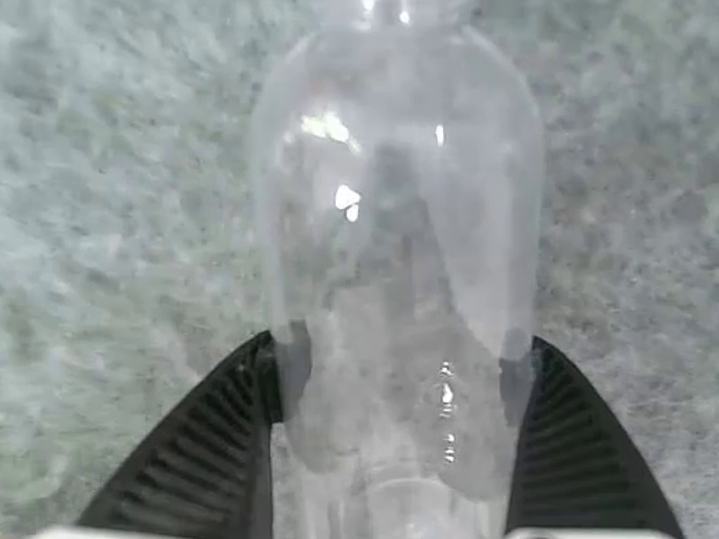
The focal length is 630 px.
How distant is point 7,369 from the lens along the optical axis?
0.511ft

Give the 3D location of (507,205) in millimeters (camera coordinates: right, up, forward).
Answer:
(28, 12, 116)

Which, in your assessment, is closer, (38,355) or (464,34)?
(464,34)

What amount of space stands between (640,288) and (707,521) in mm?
70

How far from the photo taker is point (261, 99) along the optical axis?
11.7 centimetres

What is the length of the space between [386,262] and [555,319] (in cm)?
4.0

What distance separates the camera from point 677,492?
5.97 inches

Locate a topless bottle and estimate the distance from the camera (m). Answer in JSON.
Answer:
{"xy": [397, 230], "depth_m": 0.118}

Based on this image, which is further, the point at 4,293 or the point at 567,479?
the point at 4,293

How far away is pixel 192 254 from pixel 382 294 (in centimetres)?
4.2

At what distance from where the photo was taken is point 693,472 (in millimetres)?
149

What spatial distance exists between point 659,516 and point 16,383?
0.469ft

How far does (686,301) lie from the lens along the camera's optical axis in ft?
0.42

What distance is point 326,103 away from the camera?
109 mm

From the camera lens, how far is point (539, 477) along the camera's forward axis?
9.2 centimetres

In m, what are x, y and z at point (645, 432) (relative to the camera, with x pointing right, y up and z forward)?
(0.067, -0.038, 0.145)

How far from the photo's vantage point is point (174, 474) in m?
0.09
